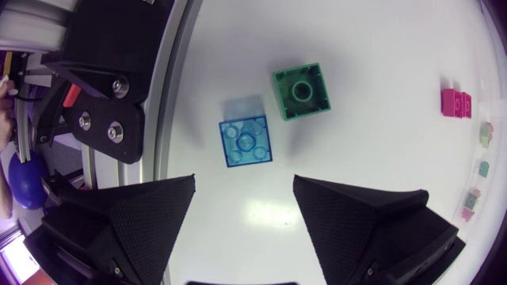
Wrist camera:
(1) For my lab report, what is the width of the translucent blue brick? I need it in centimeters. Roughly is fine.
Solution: 3 cm
